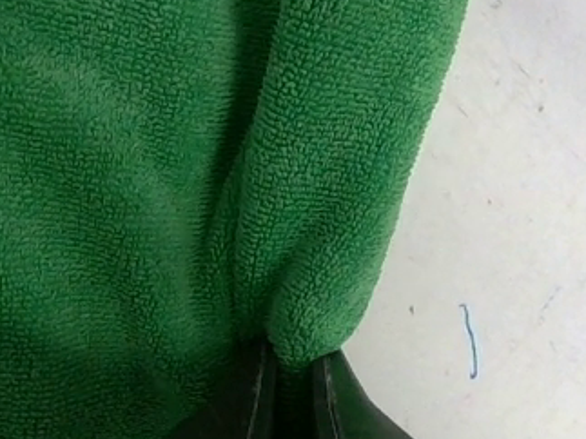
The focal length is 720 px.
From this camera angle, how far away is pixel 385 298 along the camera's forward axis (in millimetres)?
180

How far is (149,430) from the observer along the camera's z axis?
14.0 cm

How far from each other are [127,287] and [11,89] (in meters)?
0.040

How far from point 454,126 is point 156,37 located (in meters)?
0.085

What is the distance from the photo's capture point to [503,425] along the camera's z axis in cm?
21.2

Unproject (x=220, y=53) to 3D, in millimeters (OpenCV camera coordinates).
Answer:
(-13, -31, 135)

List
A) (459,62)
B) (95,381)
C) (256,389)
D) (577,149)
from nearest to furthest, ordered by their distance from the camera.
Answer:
(256,389)
(95,381)
(459,62)
(577,149)

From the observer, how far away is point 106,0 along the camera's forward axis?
0.124m

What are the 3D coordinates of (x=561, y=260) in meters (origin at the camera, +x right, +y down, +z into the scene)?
(0.081, 0.012, 0.213)

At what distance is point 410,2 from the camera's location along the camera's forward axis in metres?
0.136

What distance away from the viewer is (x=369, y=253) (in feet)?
0.452

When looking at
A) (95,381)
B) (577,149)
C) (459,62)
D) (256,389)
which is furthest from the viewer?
(577,149)

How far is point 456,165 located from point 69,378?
0.109 m

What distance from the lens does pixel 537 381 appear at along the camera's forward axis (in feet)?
0.712

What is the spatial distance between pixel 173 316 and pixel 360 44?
6.2 cm

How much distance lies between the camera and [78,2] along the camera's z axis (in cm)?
12.2

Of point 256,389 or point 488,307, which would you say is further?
point 488,307

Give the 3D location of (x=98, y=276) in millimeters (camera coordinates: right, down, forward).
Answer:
(-35, 11, 130)

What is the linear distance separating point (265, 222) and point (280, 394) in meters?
0.033

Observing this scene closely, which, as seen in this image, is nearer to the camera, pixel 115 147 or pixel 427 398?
pixel 115 147

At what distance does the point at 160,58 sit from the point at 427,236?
0.086 metres

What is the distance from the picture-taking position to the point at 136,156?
5.08 inches
